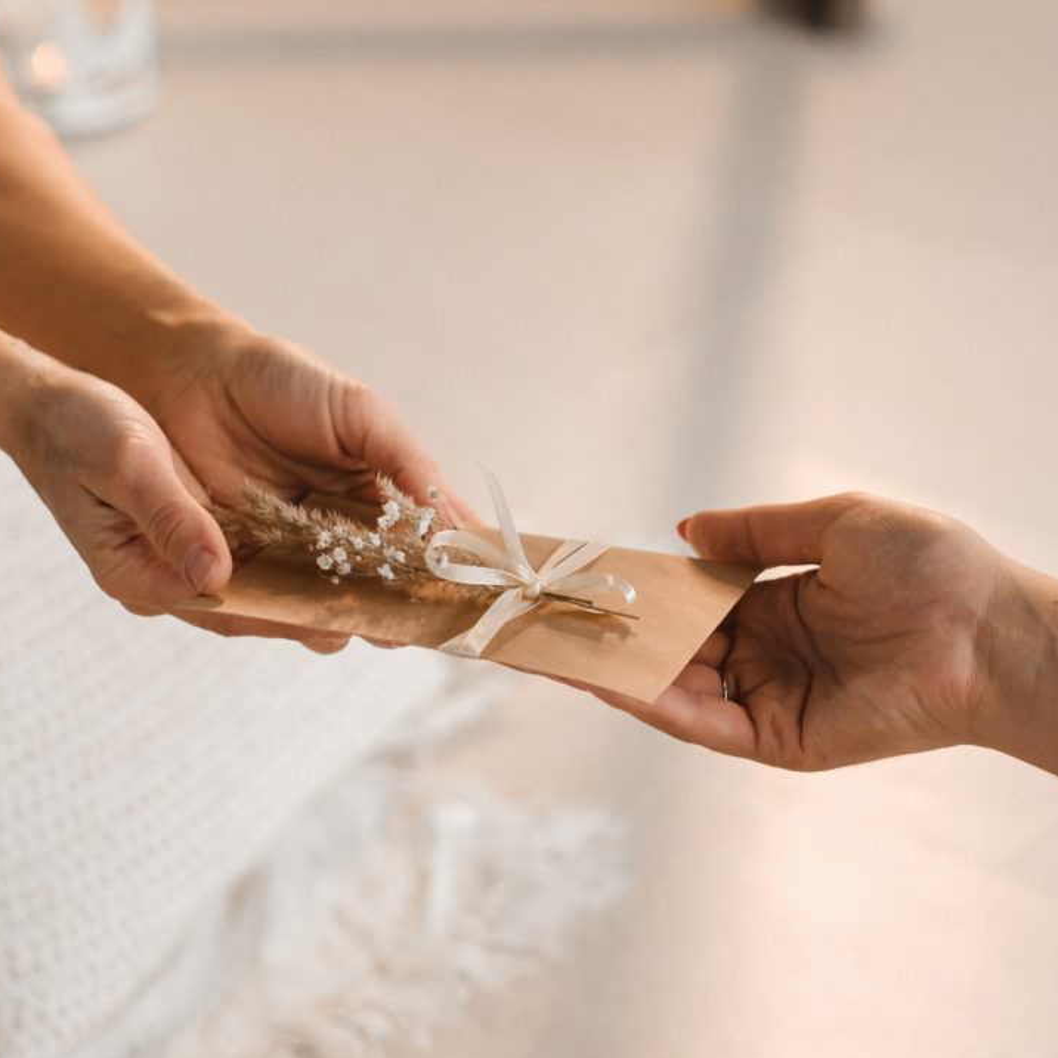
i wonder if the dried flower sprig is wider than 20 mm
Yes.
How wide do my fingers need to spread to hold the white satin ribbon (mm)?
~66 mm.
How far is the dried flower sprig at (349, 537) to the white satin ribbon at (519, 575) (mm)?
~55 mm.
